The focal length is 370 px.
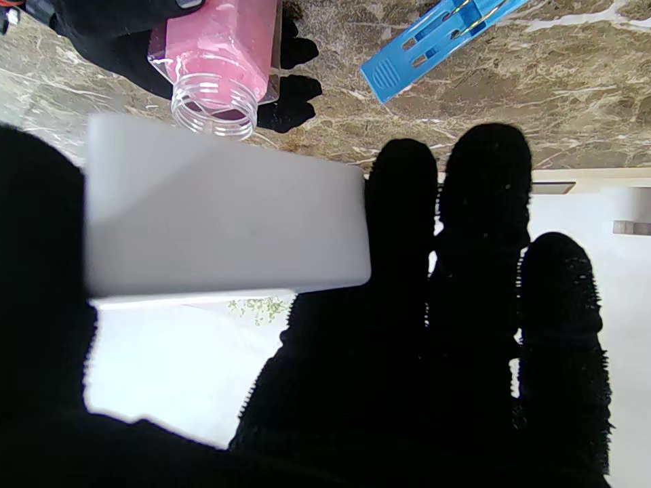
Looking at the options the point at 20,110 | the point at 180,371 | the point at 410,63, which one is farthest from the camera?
the point at 180,371

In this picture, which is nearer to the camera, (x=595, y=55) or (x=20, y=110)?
(x=595, y=55)

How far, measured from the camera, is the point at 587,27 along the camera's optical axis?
258 millimetres

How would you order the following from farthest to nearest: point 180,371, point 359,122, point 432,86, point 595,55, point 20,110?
point 180,371, point 20,110, point 359,122, point 432,86, point 595,55

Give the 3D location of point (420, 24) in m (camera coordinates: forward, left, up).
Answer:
(0.220, -0.057, 0.131)

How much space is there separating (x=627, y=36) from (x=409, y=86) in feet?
0.571

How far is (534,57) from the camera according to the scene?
0.970 ft

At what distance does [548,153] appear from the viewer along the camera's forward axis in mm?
438

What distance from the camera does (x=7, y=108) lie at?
608 mm

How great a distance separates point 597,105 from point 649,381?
32.1 cm

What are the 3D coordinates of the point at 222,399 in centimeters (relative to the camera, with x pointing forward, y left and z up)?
(71.4, 19.6, -29.7)

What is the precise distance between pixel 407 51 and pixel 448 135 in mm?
233

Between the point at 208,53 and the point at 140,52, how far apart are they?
0.168 ft

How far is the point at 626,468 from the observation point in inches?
15.07

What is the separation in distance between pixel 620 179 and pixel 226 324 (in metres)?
0.708

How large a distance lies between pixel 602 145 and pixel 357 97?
0.282 metres

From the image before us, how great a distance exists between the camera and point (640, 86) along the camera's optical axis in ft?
0.986

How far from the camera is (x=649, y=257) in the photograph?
1.457ft

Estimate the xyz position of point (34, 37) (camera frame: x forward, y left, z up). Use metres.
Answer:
(0.417, 0.313, 0.222)

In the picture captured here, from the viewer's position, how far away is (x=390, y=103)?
1.294ft

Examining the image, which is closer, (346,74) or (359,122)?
(346,74)

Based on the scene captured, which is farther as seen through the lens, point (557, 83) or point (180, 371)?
point (180, 371)

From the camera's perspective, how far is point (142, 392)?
0.794 metres
